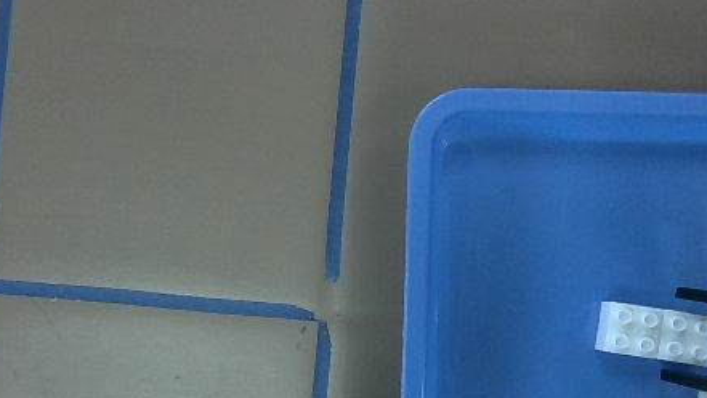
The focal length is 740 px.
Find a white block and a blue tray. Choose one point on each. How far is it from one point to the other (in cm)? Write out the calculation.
White block: pixel (634, 331), depth ≈ 47.1 cm
Blue tray: pixel (558, 203), depth ≈ 49.5 cm
Gap across the image ≈ 9.3 cm
Depth gap = 49.5 - 47.1 = 2.4 cm
Straight-line distance = √(gap across the image² + depth gap²) = √(9.3² + 2.4²) = 9.6 cm
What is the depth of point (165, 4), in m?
0.511
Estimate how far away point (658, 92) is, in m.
0.495
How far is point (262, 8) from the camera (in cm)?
50.8
